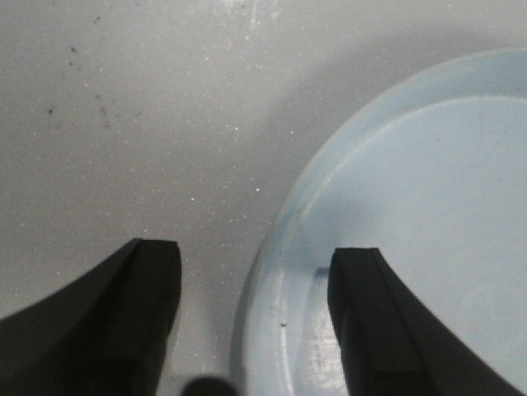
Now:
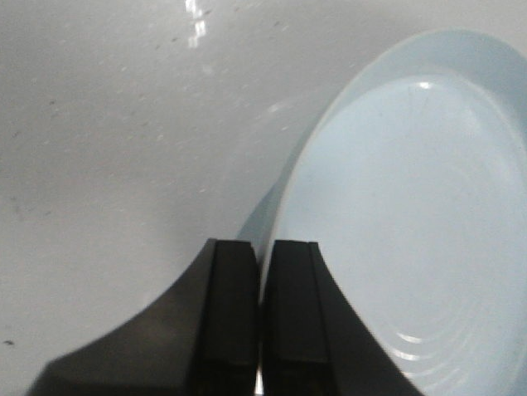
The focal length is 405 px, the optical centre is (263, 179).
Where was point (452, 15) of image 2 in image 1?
out of view
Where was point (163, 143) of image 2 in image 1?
[276, 20]
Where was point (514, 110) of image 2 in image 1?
out of view
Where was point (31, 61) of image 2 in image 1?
out of view
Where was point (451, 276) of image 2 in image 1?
out of view
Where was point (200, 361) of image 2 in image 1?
on the gripper
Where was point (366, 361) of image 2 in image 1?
on the gripper
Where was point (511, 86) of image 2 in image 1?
out of view
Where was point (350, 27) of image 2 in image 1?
out of view
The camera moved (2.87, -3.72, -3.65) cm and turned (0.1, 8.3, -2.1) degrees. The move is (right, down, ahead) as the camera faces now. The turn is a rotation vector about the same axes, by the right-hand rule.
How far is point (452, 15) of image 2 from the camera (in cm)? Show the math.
In image 1: out of view, so can't triangulate
Depth ≈ 20.7 cm
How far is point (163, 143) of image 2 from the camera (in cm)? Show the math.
In image 1: (276, 20)
Lens distortion: small
Without the rotation = (276, 20) rotated by (-0.1, -8.3, 2.1) degrees = (223, 20)
Shift in y = 20 - 143 = -123 px
Pixels from centre = 20 - 179 = -159 px
Depth = (focal length × move down - pixels from centre × move ahead) / shift = (405 × (-3.72) - (-159) × (-3.65)) / (-123) = (-1506.6 - 580.35) / (-123) = -2086.95 / (-123) = 17.0 cm
